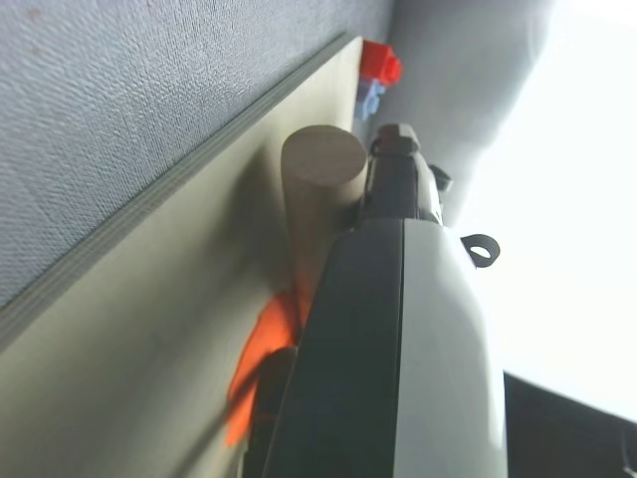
Query: What distance is the point at (23, 315) from the camera at?
[1] 0.025 m [2] 0.051 m
Result: 2
Query: What distance is the point at (32, 322) from the camera at?
[1] 0.024 m [2] 0.051 m
Result: 2
Query: What distance is the point at (24, 331) from the camera at?
[1] 0.026 m [2] 0.097 m [3] 0.187 m [4] 0.050 m
Result: 4
Query: What distance is the point at (38, 313) from the camera at?
[1] 0.078 m [2] 0.173 m [3] 0.116 m [4] 0.052 m
Result: 4
Query: Say how far the point at (32, 322) is from the point at (23, 315).
Result: 0.002 m
Query: distance from the point at (24, 331) to the point at (38, 313)?
Result: 0.003 m
